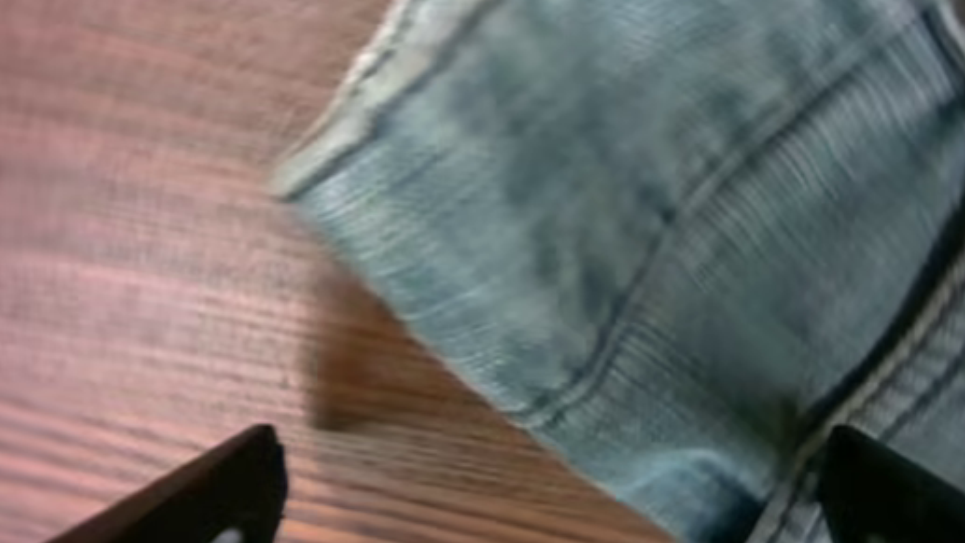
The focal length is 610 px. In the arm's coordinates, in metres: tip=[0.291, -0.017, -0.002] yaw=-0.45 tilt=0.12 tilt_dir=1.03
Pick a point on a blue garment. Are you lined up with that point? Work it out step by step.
Blue garment: at (719, 167)
Going straight down, the gripper lands at: (552, 421)
Gap right in the image ≈ 0.024 m
Gap up in the image ≈ 0.044 m
Image right, in the arm's axes = (cos(yaw), sin(yaw)) = (cos(-0.45), sin(-0.45)) = (0.900, -0.435)
Image up, in the arm's axes = (-sin(yaw), cos(yaw)) = (0.435, 0.900)
Move = gap right × image right + gap up × image up = 0.024 × (0.900, -0.435) + 0.044 × (0.435, 0.900) = (0.041, 0.029) m
Goal = tip + move = (0.291, -0.017) + (0.041, 0.029) = (0.332, 0.012) m
Distance to move = √(0.041² + 0.029²) = 0.050 m
Lined up (within 0.02 m)? 0.050 ≥ 0.02, so no
